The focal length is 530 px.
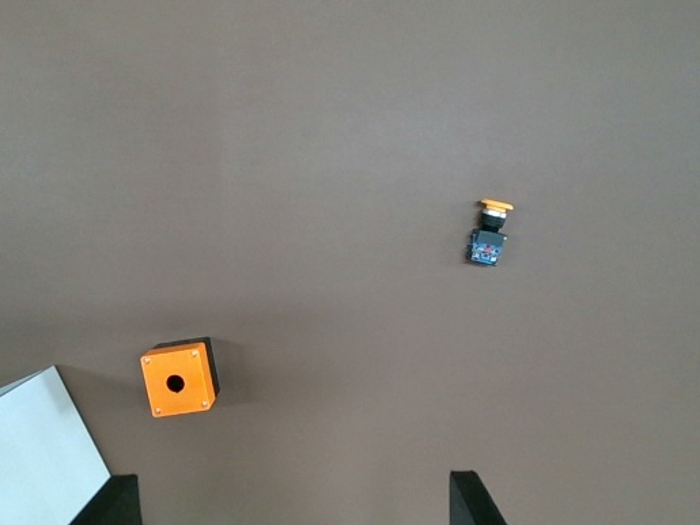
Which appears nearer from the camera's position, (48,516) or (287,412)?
(48,516)

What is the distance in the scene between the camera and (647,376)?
70.0 cm

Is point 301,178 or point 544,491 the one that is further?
point 544,491

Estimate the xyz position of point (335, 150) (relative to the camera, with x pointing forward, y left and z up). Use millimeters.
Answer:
(655, 19, 137)

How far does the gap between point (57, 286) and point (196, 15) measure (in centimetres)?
37.8

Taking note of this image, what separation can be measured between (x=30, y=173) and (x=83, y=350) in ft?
0.764

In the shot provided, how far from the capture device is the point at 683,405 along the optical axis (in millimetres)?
707

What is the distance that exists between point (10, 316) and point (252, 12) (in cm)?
49.0

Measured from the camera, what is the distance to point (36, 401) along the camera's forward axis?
0.592 meters

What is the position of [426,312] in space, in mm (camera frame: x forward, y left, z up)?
(681, -97, -64)

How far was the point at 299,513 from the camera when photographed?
704mm

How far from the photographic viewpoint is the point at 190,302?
2.190 ft

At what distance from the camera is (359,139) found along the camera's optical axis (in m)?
0.655

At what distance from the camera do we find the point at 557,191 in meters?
0.670

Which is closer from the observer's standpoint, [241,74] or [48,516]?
[48,516]

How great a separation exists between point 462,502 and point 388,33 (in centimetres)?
61.0

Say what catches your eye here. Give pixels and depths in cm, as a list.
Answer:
- button (487, 240): 65.1 cm

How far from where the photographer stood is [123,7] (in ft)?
2.060
